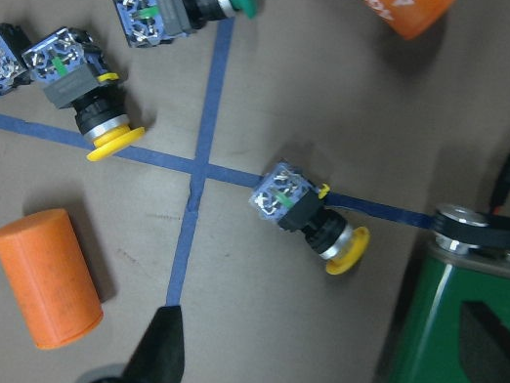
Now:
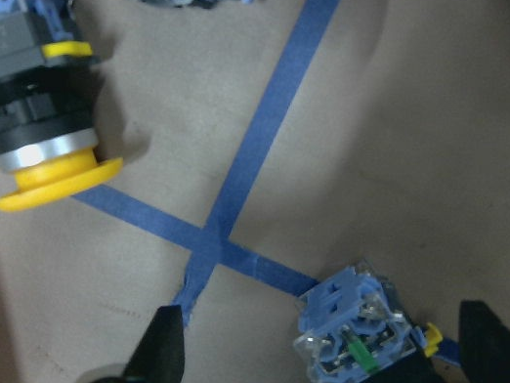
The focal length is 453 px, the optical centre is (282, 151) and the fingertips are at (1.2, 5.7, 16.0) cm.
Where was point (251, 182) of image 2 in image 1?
[213, 129]
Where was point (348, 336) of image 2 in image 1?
[274, 191]
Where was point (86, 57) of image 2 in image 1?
[116, 79]
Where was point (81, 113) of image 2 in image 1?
[119, 107]
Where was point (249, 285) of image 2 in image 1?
[226, 187]
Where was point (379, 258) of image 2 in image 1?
[291, 156]
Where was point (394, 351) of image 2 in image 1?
[298, 194]
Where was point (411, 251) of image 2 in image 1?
[307, 148]
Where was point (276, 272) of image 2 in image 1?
[239, 176]
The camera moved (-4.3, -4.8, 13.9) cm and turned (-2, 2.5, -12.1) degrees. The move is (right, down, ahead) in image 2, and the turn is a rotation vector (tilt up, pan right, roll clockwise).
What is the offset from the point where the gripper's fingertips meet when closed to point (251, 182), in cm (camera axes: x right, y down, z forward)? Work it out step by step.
Same point in image 1: (213, 129)
Lens distortion: small
Without the rotation = (213, 129) rotated by (2, -2.5, 12.1) degrees = (200, 97)
Disparity in y = 97 - 182 = -85 px
Pixels from centre = 97 - 151 = -54 px
Depth = (focal length * move down - pixels from centre * move ahead) / disparity = (453 * (-4.8) - (-54) * 13.9) / (-85) = (-2174.4 - (-750.6)) / (-85) = -1423.8 / (-85) = 16.8 cm
Right of the camera = (x - centre x) * depth / focal length = (251 - 282) * 16.8 / 453 = -1.1 cm
Down from the camera = (y - centre y) * depth / focal length = (182 - 151) * 16.8 / 453 = 1.1 cm
From the fingertips = (right, down, depth) - fingertips = (-1.1, 1.1, 16.8) - (1.2, 5.7, 16.0) = (-2.3, -4.6, 0.8) cm
If I closed now, would that point be between the fingertips? no
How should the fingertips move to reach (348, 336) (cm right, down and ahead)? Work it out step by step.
Same point in image 1: (274, 191)
Lens distortion: small
Without the rotation = (274, 191) rotated by (2, -2.5, 12.1) degrees = (248, 171)
Disparity in y = 171 - 336 = -165 px
Pixels from centre = 171 - 151 = 20 px
Depth = (focal length * move down - pixels from centre * move ahead) / disparity = (453 * (-4.8) - 20 * 13.9) / (-165) = (-2174.4 - 278) / (-165) = -2452.4 / (-165) = 14.9 cm
Right of the camera = (x - centre x) * depth / focal length = (348 - 282) * 14.9 / 453 = 2.2 cm
Down from the camera = (y - centre y) * depth / focal length = (336 - 151) * 14.9 / 453 = 6.1 cm
From the fingertips = (right, down, depth) - fingertips = (2.2, 6.1, 14.9) - (1.2, 5.7, 16.0) = (1.0, 0.4, -1.1) cm
If I closed now, would that point be between the fingertips? yes
